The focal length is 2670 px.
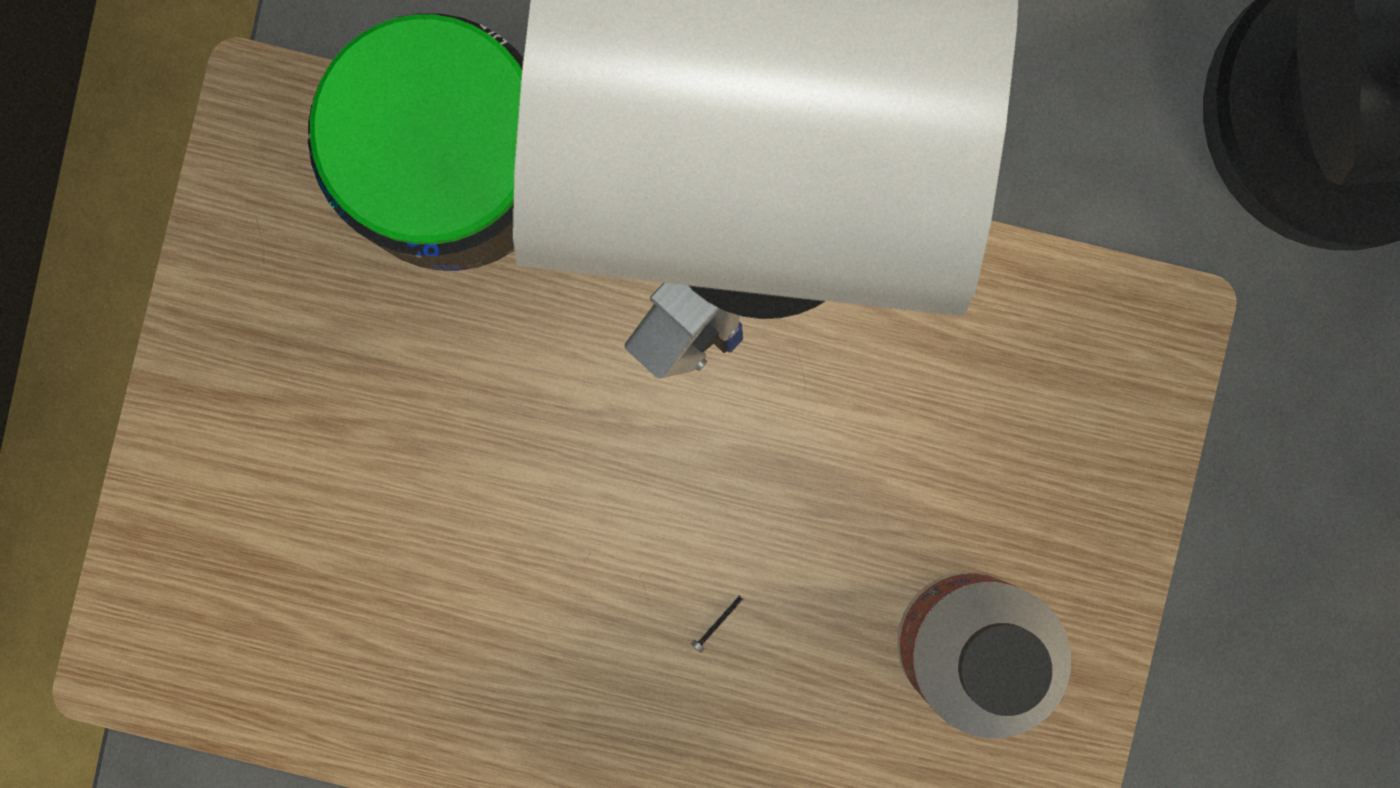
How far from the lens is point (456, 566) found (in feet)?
3.326

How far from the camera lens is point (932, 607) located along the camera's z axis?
93.6 cm

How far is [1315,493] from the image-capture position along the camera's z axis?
101.6 cm

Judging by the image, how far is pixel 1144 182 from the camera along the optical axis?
1.019m

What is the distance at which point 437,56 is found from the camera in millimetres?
913

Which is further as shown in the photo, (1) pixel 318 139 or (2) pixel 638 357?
(1) pixel 318 139

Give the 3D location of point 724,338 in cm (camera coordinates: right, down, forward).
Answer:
(0.8, -1.8, 87.6)

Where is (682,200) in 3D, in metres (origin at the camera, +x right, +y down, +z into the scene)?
(-0.004, -0.045, 0.616)

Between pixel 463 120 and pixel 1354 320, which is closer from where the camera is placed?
pixel 463 120

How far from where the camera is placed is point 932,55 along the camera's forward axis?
60.4 cm

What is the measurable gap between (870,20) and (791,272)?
0.065m

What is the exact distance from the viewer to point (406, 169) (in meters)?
0.912

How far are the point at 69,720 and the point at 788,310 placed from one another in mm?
1289

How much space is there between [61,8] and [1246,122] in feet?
3.670

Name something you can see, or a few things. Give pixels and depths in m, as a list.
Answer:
- jar (422, 139): 0.912 m

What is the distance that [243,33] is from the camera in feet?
6.459

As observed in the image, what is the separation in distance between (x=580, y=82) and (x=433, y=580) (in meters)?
0.440

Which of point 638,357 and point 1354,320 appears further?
point 1354,320
